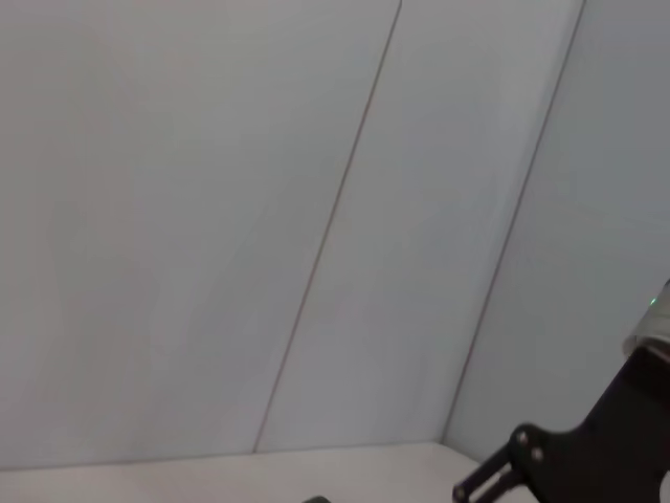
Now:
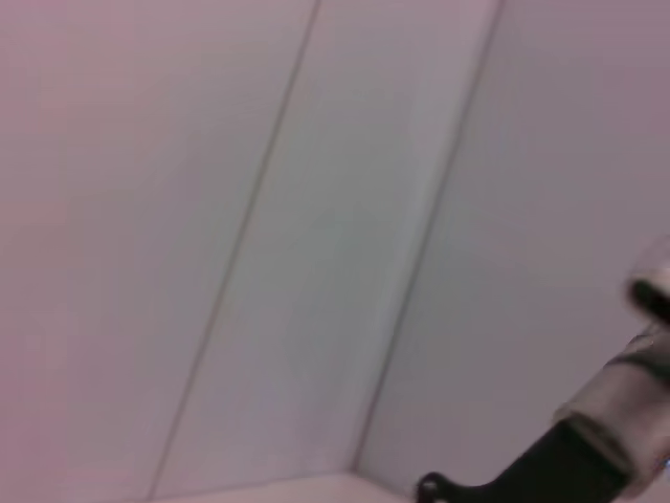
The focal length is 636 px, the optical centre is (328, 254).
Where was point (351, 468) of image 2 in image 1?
[439, 439]
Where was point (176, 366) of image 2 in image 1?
[275, 333]
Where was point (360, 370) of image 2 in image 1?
[448, 347]
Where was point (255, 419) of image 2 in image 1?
[347, 388]
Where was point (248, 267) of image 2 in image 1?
[342, 242]
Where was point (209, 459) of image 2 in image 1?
[304, 423]
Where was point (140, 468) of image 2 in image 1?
[242, 427]
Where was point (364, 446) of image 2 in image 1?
[451, 422]
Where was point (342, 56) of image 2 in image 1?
[436, 33]
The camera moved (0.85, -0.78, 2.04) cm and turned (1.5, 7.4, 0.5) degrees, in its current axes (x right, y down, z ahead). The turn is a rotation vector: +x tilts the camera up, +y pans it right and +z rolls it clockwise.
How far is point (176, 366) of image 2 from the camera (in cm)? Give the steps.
Match in image 1: (275, 333)
Lens distortion: small
With the camera's turn undone = (275, 333) rotated by (-1.5, -7.4, -0.5) degrees = (191, 353)
Shift in x = 191 − 176 = 15 px
Pixels from centre = 191 − 328 = -137 px
Depth = (focal length × move right − pixels from centre × move ahead) / shift = (636 × 0.85 − (-137) × 2.04) / 15 = (540.6 − (-279.48)) / 15 = 820.08 / 15 = 54.7 cm
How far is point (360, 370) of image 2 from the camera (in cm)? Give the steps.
Match in image 1: (448, 347)
Lens distortion: small
With the camera's turn undone = (448, 347) rotated by (-1.5, -7.4, -0.5) degrees = (366, 362)
Shift in y = 362 − 370 = -8 px, too small to triangulate
Depth by eye ≈ 83.2 cm
